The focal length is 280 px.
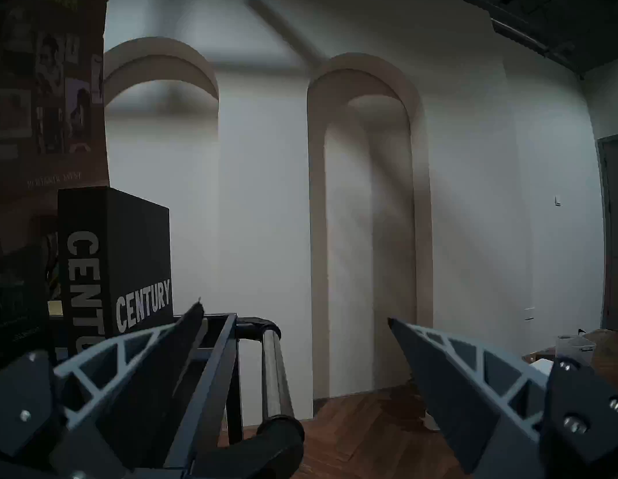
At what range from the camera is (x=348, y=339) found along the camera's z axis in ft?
5.874

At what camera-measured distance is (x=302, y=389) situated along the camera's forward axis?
4.954 ft

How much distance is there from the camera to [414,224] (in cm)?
193.0

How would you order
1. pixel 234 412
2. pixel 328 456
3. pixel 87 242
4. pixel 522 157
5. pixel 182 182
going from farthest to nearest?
pixel 522 157, pixel 182 182, pixel 328 456, pixel 234 412, pixel 87 242

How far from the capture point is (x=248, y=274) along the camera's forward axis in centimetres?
146.9

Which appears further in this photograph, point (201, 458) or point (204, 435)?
point (204, 435)

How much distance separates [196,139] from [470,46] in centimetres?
213.7

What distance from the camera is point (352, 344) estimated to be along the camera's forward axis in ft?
5.889

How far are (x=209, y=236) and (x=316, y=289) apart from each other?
0.722 m

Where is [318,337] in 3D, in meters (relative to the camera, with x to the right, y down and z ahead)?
(0.064, 0.616, 1.743)

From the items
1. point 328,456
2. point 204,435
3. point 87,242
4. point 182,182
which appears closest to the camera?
point 204,435

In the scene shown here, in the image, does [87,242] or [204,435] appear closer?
[204,435]

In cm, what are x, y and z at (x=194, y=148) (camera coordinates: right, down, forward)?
(-67.0, -54.0, 160.6)

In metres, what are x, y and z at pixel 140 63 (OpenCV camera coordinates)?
(-1.030, -1.092, 1.538)

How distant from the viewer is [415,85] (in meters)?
1.770

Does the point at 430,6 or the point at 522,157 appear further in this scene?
the point at 522,157

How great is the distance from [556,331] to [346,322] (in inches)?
84.87

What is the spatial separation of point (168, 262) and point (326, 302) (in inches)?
58.83

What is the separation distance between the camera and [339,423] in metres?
1.452

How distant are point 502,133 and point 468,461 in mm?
2476

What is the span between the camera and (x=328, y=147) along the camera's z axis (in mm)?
1812

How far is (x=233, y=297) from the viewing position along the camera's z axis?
1.446 meters

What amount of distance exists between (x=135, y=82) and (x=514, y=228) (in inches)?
106.44
